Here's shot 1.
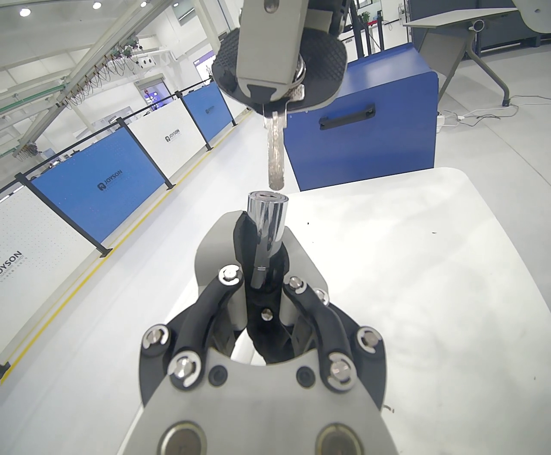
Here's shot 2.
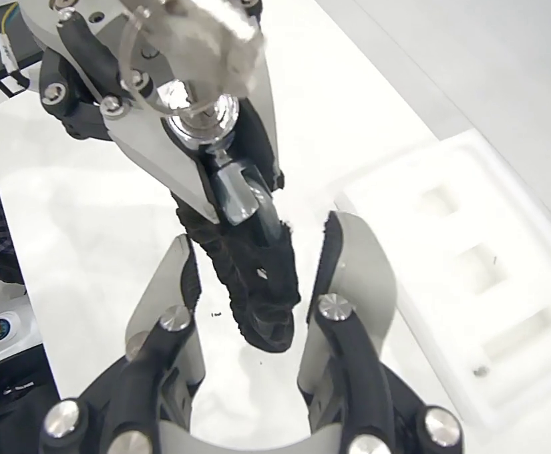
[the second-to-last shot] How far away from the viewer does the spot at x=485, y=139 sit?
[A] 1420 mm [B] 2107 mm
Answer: A
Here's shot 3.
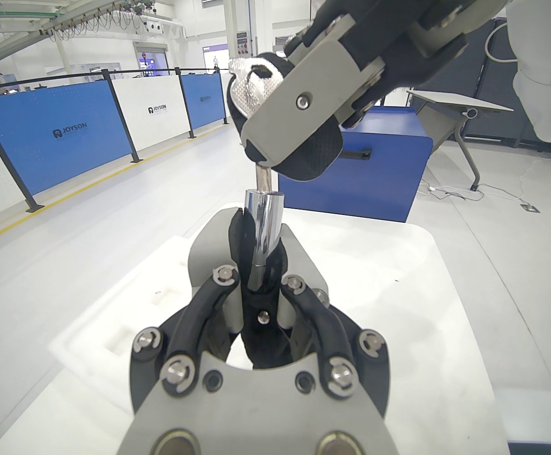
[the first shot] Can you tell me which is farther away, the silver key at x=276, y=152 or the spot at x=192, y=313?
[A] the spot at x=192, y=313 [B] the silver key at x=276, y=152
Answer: B
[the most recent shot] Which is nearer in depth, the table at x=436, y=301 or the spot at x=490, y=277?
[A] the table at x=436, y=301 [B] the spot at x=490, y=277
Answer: A
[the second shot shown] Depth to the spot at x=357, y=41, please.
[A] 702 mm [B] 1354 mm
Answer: B
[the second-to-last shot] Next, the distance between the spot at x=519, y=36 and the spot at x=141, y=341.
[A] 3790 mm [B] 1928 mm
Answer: B
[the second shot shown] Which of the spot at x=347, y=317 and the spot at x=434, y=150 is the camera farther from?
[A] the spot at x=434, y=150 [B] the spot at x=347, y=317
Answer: A
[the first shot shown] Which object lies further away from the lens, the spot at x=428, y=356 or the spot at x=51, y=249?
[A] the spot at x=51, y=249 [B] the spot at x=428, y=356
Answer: A
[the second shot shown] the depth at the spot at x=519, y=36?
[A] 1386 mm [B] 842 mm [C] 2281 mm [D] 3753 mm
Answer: A
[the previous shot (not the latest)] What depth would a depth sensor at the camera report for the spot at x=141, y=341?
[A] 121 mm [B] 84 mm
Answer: B
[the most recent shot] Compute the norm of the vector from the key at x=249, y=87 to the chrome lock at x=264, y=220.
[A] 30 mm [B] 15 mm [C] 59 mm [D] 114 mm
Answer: C
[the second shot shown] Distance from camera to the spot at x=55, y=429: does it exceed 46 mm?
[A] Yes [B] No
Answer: A
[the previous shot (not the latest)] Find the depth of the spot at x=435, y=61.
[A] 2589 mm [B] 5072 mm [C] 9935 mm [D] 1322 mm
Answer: D
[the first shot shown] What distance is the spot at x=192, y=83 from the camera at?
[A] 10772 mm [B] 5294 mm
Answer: B
